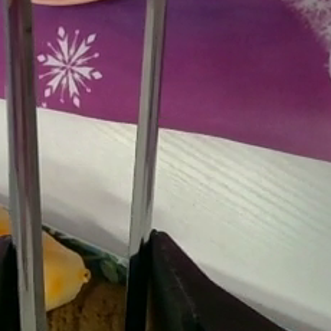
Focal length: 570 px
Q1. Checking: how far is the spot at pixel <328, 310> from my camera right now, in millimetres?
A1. Roughly 263 mm.

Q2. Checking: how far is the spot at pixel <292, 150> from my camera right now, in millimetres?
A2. Roughly 244 mm.

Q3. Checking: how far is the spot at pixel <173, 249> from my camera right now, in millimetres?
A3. Roughly 128 mm.

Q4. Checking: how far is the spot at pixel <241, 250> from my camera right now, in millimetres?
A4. Roughly 278 mm.

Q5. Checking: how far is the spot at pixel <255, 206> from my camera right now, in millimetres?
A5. Roughly 271 mm.

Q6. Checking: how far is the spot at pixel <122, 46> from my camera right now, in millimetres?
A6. Roughly 275 mm.

